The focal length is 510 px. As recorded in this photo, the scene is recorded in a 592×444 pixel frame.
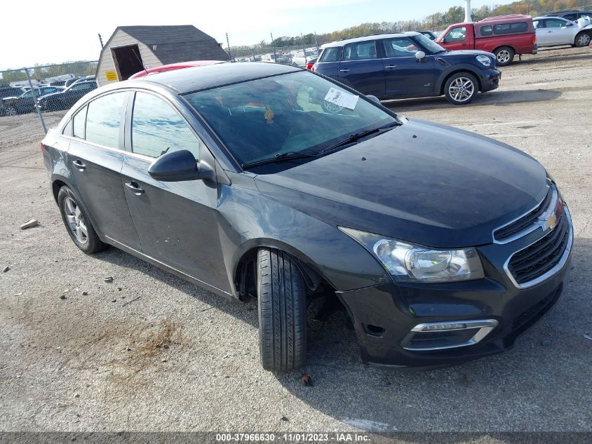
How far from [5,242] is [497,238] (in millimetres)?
5724

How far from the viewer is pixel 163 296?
13.9 feet

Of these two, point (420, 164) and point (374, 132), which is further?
point (374, 132)

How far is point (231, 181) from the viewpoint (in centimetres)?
310

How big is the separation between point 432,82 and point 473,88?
3.12 ft

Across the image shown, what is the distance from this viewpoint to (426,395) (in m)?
2.72

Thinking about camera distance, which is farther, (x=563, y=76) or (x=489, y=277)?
(x=563, y=76)

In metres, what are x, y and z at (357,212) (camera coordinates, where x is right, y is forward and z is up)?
(0.31, 2.61, 0.05)

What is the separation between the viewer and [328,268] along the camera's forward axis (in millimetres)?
2617

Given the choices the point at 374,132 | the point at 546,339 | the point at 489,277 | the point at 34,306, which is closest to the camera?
the point at 489,277

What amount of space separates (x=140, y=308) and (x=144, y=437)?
59.7 inches

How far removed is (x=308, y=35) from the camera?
3959 centimetres

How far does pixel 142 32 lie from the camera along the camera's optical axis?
24833mm

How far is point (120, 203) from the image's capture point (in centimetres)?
405

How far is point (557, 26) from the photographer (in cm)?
2254

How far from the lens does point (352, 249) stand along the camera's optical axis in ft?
8.38

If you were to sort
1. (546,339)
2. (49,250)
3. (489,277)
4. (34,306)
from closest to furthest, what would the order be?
1. (489,277)
2. (546,339)
3. (34,306)
4. (49,250)

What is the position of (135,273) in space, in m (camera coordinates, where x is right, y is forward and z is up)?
(-1.48, 4.71, -0.48)

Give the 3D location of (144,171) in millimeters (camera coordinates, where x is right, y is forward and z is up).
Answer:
(-1099, 3690, 366)

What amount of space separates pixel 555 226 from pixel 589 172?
3.45 meters

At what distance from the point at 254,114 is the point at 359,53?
10.2m

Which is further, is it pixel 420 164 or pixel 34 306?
pixel 34 306

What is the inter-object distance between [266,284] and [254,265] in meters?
0.38
